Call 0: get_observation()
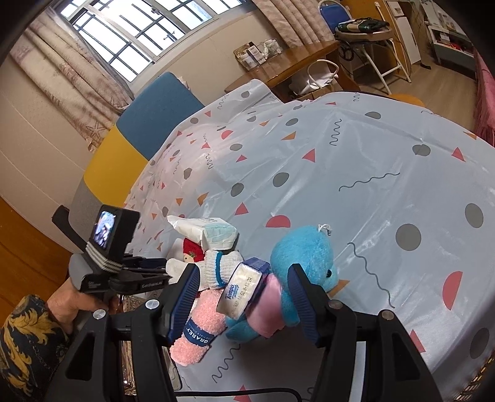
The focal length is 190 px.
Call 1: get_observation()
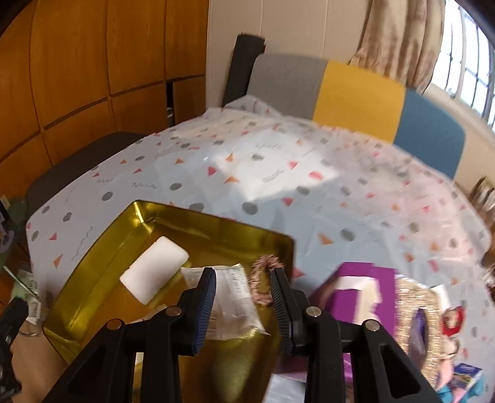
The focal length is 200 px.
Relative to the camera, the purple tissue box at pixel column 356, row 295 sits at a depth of 0.131 metres.
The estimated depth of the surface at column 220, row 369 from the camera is 0.168 metres.
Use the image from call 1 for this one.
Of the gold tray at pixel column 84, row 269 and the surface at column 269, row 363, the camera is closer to the surface at column 269, row 363.
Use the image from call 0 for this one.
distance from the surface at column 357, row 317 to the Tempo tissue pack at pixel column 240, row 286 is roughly 0.108 metres
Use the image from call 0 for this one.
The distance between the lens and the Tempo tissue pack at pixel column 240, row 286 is 0.159 metres.
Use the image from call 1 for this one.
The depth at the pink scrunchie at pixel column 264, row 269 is 0.266 metres.
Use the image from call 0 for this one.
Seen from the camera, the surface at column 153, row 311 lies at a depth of 0.065 metres.
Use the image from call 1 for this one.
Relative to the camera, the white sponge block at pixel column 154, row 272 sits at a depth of 0.238 metres.
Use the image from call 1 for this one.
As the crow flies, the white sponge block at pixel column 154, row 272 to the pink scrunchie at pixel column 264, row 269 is 0.152 metres.
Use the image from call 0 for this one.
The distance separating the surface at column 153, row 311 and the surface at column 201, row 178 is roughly 0.378 metres.
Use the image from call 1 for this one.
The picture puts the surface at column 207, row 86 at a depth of 1.344 metres.
